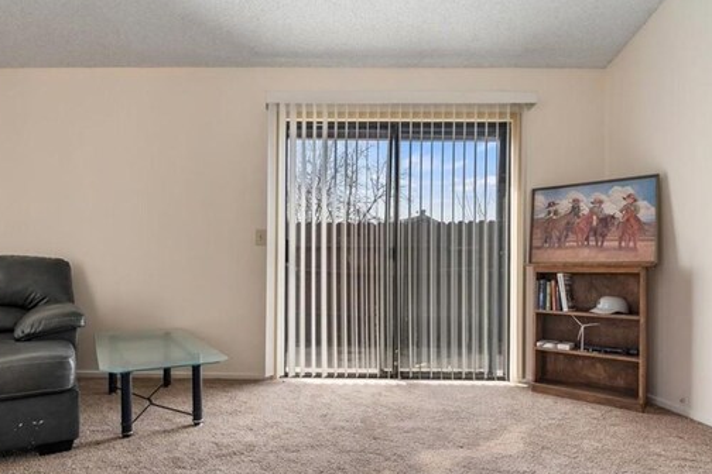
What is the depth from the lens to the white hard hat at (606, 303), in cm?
264.5
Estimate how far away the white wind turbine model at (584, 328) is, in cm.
285.9
